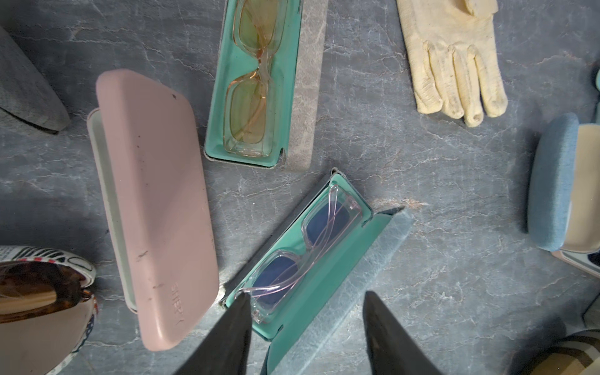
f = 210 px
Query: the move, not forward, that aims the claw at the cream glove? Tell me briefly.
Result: Just 171 millimetres right and 131 millimetres up.
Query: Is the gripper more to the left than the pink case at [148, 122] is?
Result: nope
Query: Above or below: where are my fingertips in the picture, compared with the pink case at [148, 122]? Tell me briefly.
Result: The fingertips appear below the pink case at [148, 122] in the picture.
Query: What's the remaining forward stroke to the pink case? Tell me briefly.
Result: That'd be 69 millimetres.
